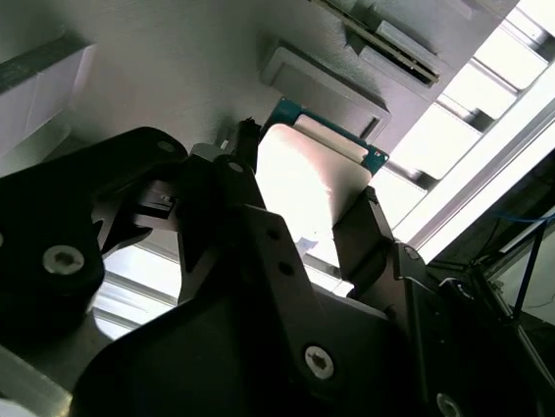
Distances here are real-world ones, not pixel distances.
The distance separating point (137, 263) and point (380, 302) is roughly 7.2 inches.
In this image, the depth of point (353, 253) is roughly 5.5 inches.
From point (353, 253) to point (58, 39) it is 5.8 inches.
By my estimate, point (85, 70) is 6.6 inches from the camera.
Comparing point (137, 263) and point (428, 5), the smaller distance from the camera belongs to point (428, 5).
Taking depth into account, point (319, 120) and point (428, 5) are 2.7 inches apart.
